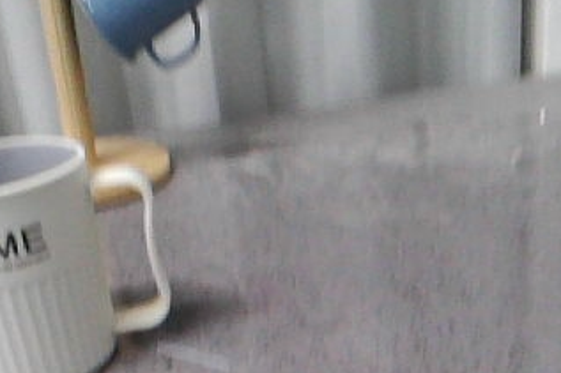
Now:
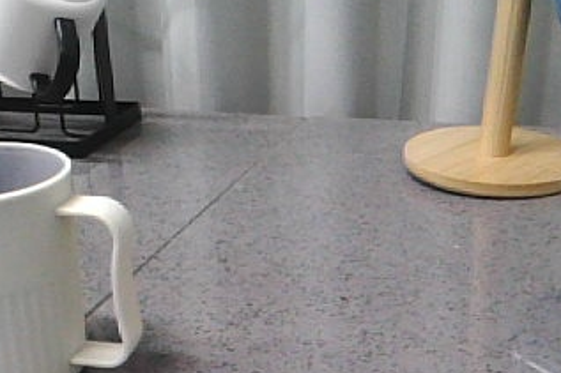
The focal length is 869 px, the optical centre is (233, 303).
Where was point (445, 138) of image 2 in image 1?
hidden
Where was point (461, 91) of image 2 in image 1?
[47, 114]
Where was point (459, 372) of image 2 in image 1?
out of view
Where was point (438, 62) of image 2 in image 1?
[17, 90]
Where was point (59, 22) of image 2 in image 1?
out of view
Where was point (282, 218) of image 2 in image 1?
out of view
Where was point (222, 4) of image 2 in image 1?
out of view
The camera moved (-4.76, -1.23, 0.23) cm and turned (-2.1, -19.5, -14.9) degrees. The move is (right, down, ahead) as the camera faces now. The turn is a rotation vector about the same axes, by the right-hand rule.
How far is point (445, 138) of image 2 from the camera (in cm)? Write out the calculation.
Same point in image 1: hidden, so can't triangulate
Depth ≈ 66.6 cm
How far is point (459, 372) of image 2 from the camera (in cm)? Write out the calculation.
Same point in image 1: out of view, so can't triangulate
Depth ≈ 38.9 cm
